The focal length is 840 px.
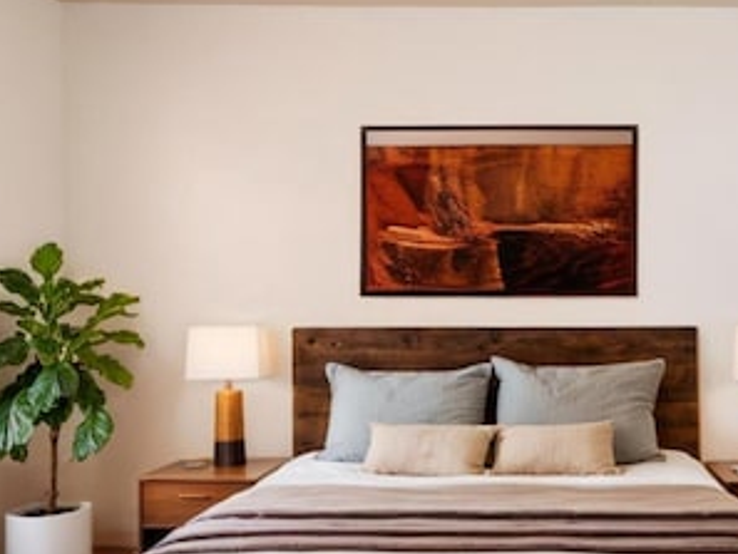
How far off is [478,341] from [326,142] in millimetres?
1178

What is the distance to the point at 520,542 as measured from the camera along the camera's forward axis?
2058 millimetres

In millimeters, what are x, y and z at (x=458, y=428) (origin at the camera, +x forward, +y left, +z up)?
(3186, -351, -585)

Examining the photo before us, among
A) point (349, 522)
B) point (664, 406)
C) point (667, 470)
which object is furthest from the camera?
point (664, 406)

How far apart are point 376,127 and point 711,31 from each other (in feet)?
5.37

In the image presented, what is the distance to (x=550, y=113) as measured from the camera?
3.88m

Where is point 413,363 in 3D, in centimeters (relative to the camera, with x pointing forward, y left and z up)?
(387, -22, -40)

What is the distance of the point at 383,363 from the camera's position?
12.8 feet

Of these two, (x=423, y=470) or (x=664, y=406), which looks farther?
(x=664, y=406)

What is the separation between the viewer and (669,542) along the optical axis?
1.99 meters

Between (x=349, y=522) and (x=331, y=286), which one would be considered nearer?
(x=349, y=522)

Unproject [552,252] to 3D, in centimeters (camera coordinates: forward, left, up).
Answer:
(384, -87, 12)

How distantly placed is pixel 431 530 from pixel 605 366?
1.66 metres

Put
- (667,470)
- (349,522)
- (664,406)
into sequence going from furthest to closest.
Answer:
(664,406), (667,470), (349,522)

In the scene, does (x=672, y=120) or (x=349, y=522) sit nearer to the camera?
(x=349, y=522)

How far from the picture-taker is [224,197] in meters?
4.13

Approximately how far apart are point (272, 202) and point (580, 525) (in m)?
2.38

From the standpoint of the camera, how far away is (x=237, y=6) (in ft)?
13.6

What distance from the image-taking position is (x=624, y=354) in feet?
12.2

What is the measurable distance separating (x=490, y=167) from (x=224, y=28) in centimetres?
141

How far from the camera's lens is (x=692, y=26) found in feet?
12.4

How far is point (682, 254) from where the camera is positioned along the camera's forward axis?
3761 millimetres

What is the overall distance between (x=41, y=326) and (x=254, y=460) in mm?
1071
